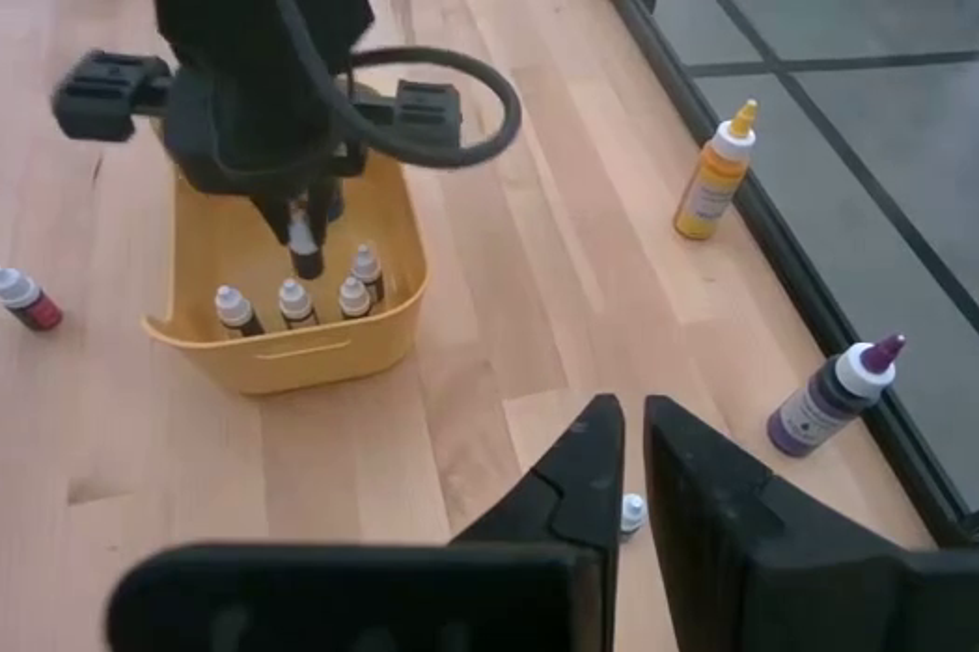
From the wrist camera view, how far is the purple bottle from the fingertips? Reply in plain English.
The Euclidean distance from the gripper fingertips to the purple bottle is 263 millimetres.

